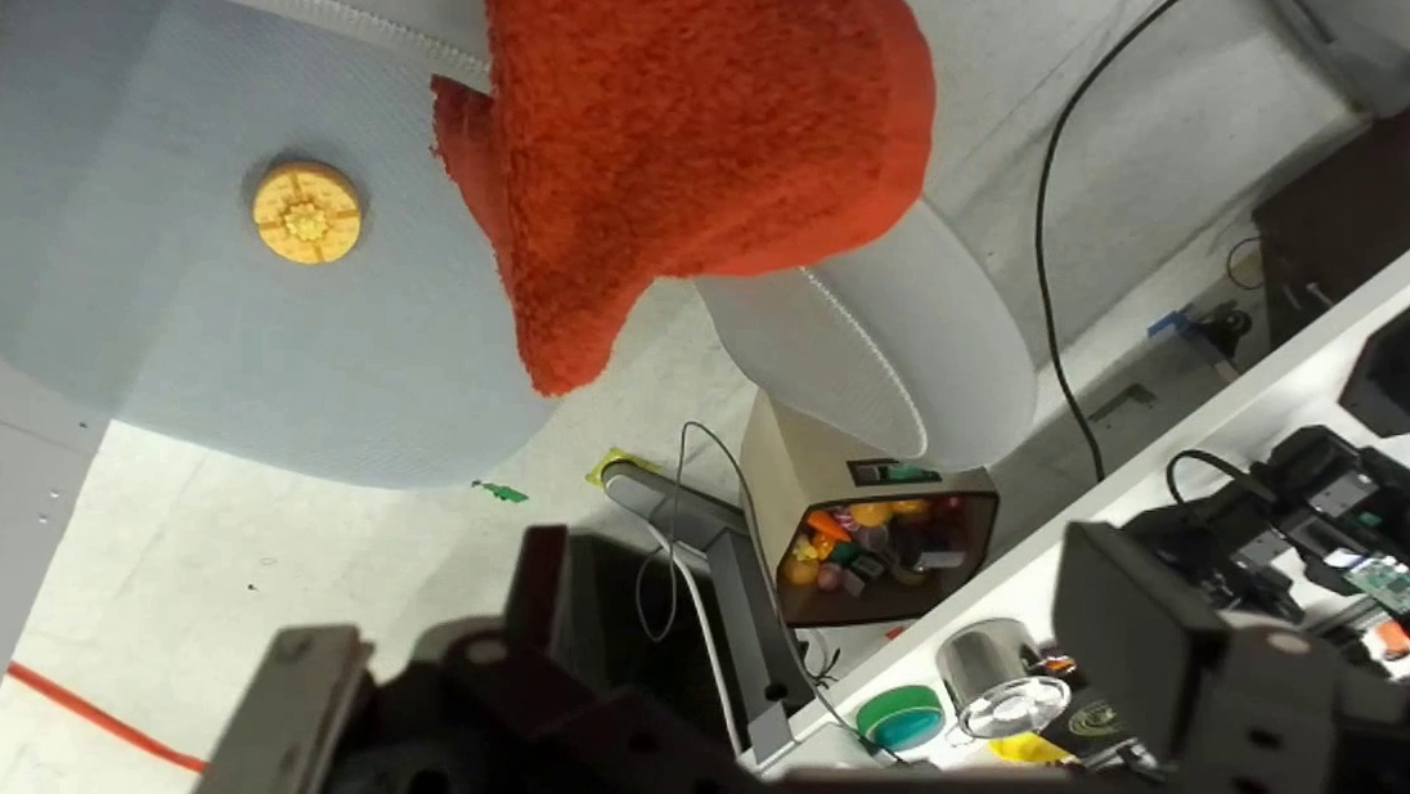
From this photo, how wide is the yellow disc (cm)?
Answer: 7.4
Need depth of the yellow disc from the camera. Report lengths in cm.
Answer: 66.4
